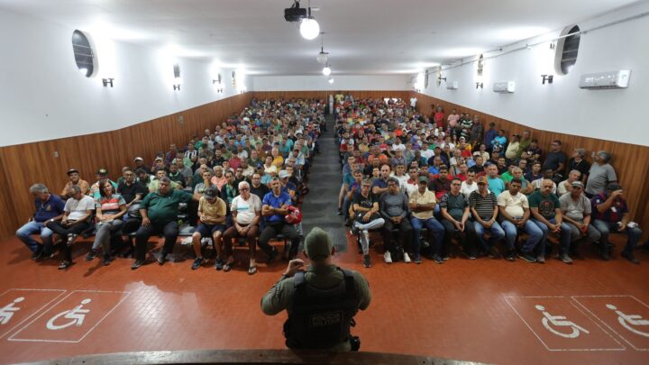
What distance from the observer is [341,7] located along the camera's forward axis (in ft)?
17.8

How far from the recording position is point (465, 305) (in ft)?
12.9

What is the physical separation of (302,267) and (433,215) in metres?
3.74

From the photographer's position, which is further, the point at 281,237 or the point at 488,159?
the point at 488,159

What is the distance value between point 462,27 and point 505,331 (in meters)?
6.21

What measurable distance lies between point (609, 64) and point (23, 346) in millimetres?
9323

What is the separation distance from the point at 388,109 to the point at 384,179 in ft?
46.3

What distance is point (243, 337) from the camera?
341 cm

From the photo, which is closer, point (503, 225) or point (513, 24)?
point (503, 225)

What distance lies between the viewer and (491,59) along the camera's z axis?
36.6 feet

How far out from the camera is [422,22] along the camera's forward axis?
21.7 feet

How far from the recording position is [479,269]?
479 centimetres

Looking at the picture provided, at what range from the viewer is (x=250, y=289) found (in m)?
4.32

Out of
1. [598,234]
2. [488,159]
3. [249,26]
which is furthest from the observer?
[488,159]

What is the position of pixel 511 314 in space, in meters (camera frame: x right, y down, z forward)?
(2.09, 1.48, 3.75)

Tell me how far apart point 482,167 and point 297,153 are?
4.23 metres

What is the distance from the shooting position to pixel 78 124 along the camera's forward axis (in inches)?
281

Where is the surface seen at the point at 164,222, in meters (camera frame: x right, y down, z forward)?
(-2.45, 0.61, 5.13)

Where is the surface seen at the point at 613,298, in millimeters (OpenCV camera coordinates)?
(3484, 1402, 4039)

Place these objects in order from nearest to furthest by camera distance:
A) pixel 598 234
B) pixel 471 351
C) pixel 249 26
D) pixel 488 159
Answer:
1. pixel 471 351
2. pixel 598 234
3. pixel 249 26
4. pixel 488 159

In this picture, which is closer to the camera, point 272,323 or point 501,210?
point 272,323

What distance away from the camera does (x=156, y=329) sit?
3.57 meters

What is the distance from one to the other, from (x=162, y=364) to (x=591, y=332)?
13.3 feet
